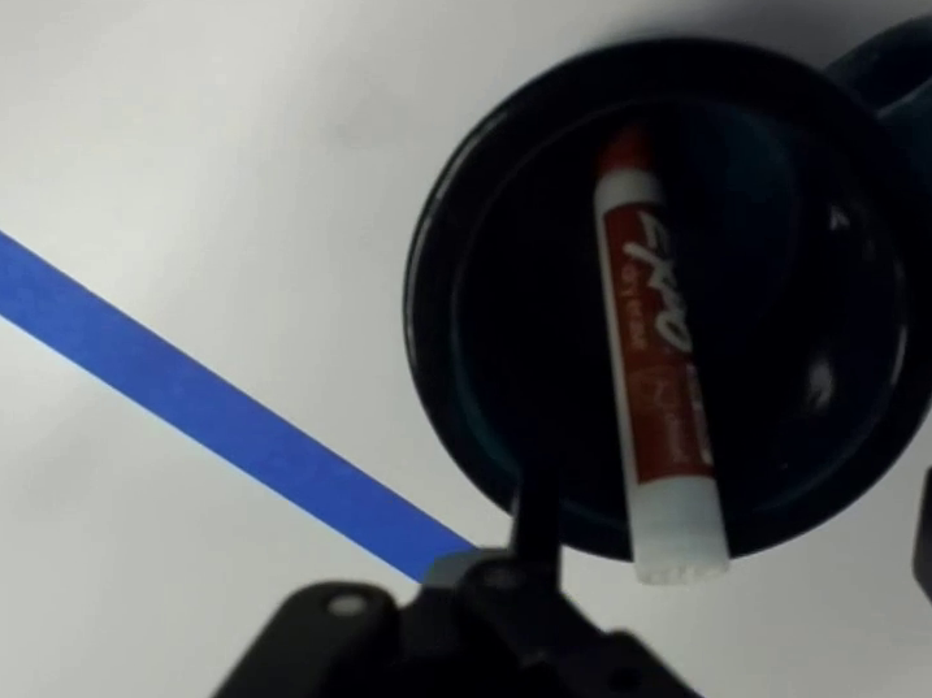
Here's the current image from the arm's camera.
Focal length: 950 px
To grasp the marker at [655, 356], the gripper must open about 1.7 centimeters.
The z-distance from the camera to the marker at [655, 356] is 19.5 centimeters.
